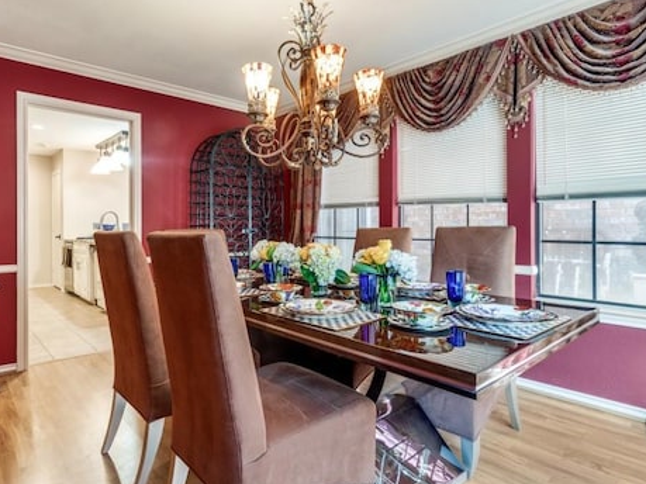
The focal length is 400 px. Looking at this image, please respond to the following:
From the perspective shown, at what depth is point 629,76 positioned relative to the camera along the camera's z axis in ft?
7.82

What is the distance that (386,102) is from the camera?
3.56 meters

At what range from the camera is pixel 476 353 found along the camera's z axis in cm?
120

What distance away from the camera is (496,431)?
233 centimetres

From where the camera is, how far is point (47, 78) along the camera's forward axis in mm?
2998

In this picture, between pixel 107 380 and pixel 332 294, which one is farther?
pixel 107 380

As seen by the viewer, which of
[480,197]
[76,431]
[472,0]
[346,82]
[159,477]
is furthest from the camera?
[346,82]

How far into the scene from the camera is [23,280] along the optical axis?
9.54 ft

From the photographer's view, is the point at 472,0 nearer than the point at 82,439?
No

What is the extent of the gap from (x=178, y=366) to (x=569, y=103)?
2816 millimetres

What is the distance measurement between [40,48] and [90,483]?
3.00 metres

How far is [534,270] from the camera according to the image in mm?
2915

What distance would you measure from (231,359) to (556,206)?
8.52 feet

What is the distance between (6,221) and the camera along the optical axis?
2.82 metres

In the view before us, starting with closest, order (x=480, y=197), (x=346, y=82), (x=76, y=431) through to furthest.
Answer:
1. (x=76, y=431)
2. (x=480, y=197)
3. (x=346, y=82)

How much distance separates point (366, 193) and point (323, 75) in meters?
2.13

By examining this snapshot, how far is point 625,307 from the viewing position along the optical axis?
8.59 feet

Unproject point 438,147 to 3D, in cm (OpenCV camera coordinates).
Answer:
(92, -78, 340)

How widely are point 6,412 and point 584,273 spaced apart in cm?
369

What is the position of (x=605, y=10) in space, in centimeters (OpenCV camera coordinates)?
(162, -134, 250)

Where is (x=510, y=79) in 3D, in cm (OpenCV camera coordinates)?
(125, -111, 287)

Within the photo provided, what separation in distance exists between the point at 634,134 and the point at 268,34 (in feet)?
7.73

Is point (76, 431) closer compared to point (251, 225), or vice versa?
point (76, 431)
